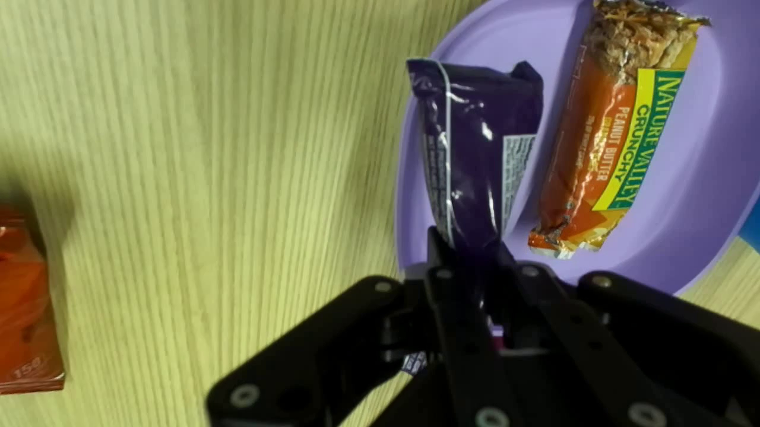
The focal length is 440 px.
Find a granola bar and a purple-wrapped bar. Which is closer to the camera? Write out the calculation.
Granola bar: at (612, 136), depth ≈ 20.0 cm
Purple-wrapped bar: at (481, 142), depth ≈ 11.7 cm
Compare the depths: 11.7 < 20.0
Closer: purple-wrapped bar
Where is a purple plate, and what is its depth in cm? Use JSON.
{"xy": [706, 196], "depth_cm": 24.6}
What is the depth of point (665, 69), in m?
0.189
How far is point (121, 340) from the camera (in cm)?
26.3
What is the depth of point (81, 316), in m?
0.250
